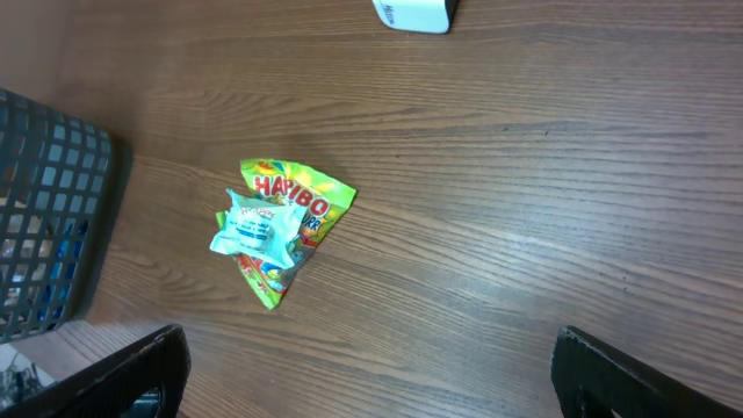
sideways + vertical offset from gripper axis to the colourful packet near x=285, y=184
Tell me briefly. Move 10.1 cm left and 9.0 cm down.
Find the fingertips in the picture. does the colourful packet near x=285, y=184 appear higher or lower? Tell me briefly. In the picture, the colourful packet near x=285, y=184 appears higher than the fingertips.
